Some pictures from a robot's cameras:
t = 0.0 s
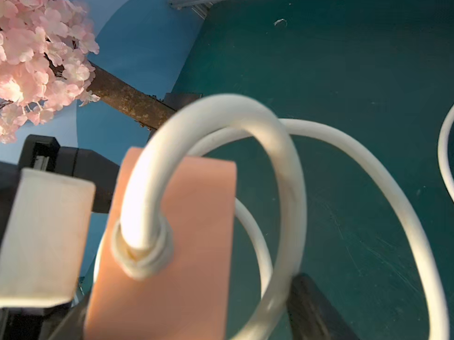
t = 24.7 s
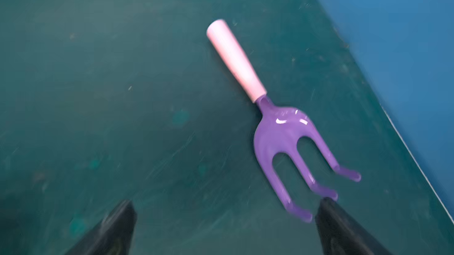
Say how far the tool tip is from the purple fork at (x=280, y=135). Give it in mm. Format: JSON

{"value_mm": 139}

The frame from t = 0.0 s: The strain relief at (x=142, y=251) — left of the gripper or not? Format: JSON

{"value": true}

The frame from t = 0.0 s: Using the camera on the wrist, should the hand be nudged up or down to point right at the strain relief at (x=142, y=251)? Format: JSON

{"value": "up"}

